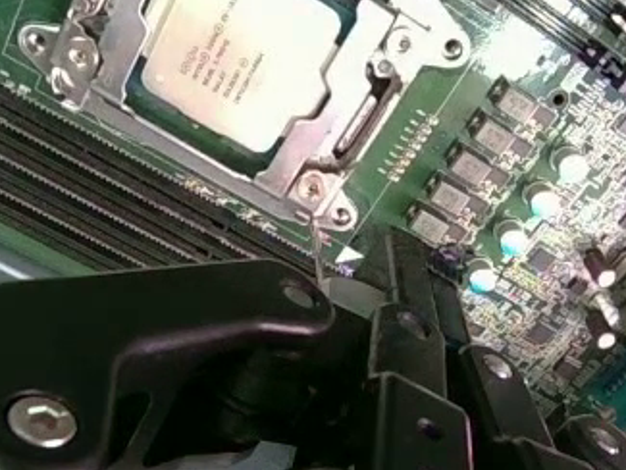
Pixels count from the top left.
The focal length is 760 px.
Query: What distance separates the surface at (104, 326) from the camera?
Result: 3 in.
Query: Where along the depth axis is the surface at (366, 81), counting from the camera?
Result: 8 in.
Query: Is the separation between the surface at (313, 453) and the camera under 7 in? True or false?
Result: True.
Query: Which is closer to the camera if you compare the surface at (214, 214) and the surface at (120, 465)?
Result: The surface at (120, 465).
